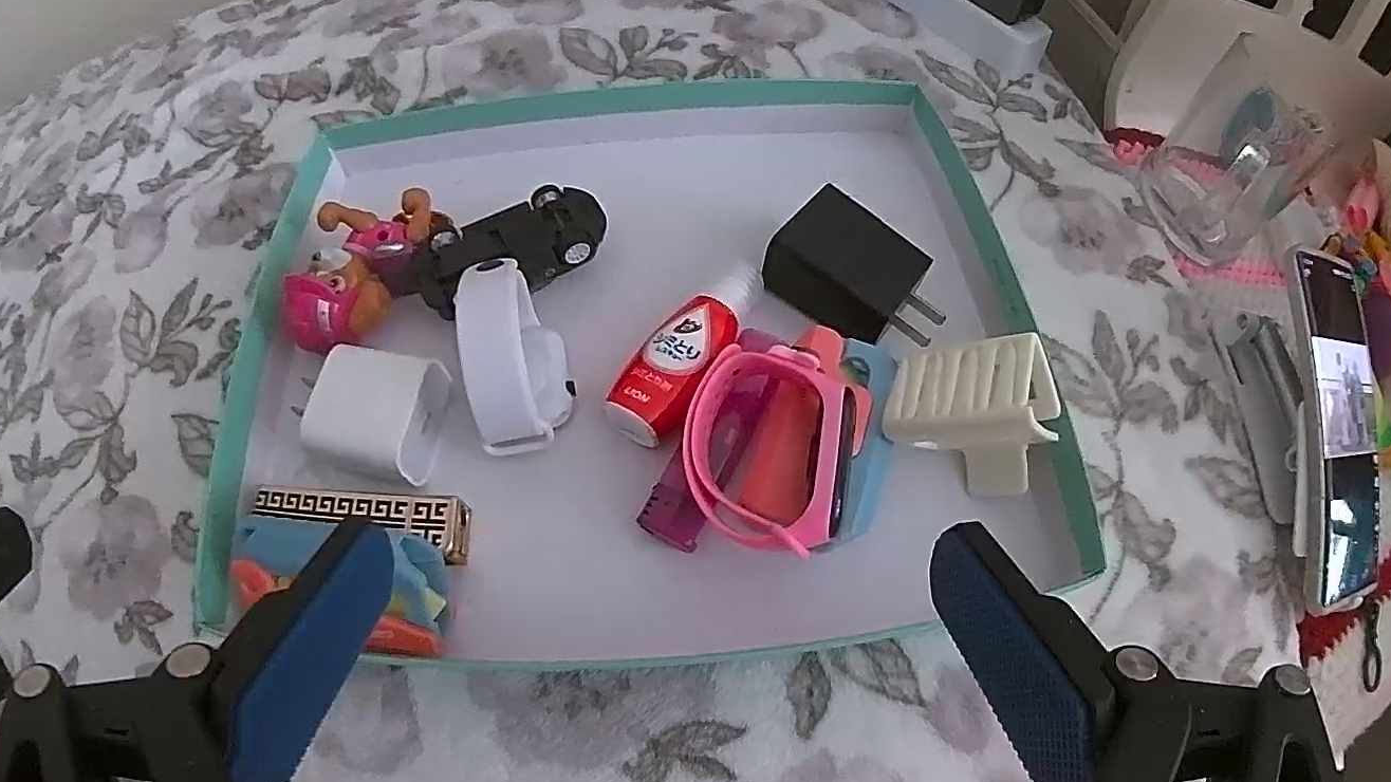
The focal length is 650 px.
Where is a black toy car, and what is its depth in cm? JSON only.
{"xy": [548, 234], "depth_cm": 23.9}
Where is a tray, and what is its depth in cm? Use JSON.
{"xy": [694, 171], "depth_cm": 28.6}
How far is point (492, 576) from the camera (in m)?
0.194
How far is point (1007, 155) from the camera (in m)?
0.294
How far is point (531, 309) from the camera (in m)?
0.233
